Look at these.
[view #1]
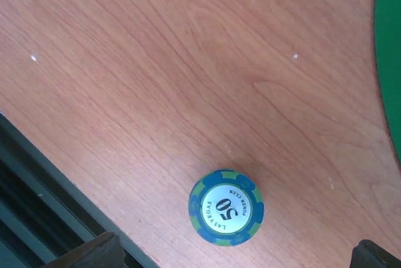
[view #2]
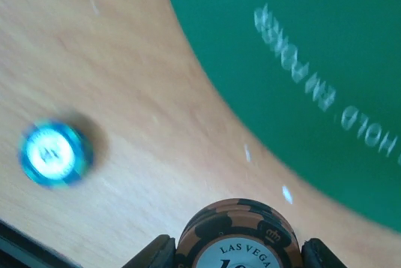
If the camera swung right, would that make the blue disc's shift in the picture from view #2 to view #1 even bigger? no
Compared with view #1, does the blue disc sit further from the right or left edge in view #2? right
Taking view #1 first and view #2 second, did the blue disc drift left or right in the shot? left
